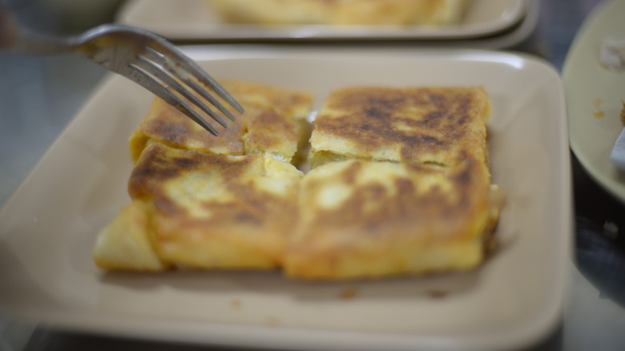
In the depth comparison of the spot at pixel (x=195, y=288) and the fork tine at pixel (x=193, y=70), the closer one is the spot at pixel (x=195, y=288).
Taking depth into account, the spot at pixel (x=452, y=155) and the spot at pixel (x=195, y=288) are 4in apart.
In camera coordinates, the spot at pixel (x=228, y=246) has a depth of 11in.
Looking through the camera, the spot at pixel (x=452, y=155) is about 12in away.
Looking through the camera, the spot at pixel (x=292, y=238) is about 11in away.
